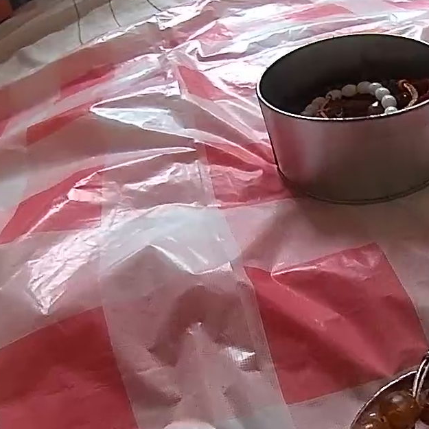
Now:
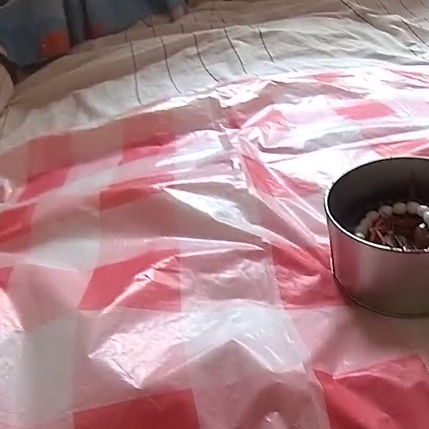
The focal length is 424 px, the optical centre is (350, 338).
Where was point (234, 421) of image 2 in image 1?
[152, 338]
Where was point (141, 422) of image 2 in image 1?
[52, 354]
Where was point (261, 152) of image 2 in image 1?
[200, 61]
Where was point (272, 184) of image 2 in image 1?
[210, 88]
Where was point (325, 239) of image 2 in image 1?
[266, 133]
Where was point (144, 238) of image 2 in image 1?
[71, 163]
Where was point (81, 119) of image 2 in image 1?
[22, 72]
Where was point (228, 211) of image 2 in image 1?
[159, 118]
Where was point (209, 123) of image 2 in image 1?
[148, 47]
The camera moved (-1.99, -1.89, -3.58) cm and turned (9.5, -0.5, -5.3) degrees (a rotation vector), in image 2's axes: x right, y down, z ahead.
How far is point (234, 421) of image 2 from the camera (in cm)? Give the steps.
In image 1: (152, 338)
Lens distortion: too large to triangulate
Estimated depth ≈ 17.3 cm
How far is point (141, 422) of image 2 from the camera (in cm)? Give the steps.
In image 1: (52, 354)
Lens distortion: too large to triangulate
Estimated depth ≈ 16.1 cm
